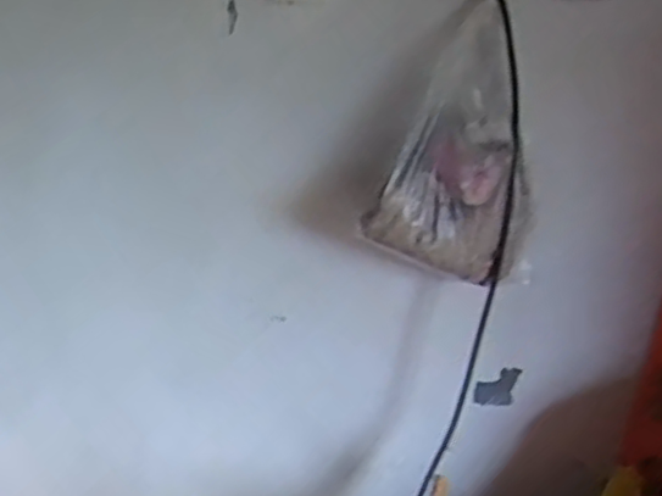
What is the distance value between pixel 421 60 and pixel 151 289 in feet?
1.941

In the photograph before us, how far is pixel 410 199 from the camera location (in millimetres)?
1052

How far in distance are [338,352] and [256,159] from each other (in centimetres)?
33.1

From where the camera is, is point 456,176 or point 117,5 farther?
point 117,5

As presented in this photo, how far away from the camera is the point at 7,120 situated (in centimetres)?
135.5

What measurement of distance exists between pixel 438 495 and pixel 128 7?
89.4cm

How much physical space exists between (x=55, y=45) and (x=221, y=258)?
1.503ft

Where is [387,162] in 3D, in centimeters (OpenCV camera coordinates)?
(8.3, -12.7, 118.6)

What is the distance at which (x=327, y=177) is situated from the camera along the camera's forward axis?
48.17 inches

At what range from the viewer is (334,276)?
123.0 cm

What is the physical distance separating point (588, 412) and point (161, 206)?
2.417 feet

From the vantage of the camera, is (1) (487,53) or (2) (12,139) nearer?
(1) (487,53)

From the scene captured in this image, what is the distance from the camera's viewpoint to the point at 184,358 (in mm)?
1354

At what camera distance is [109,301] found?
137.1 cm

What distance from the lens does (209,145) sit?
1.269 m

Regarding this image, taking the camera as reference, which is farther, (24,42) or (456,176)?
(24,42)

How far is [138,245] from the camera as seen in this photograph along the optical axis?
133.4 centimetres

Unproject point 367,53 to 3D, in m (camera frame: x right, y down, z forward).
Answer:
(0.052, -0.279, 1.141)

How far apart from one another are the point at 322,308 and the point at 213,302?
0.188 meters

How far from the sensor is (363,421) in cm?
127.8

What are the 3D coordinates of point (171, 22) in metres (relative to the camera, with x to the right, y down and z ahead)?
(-0.255, -0.361, 1.265)
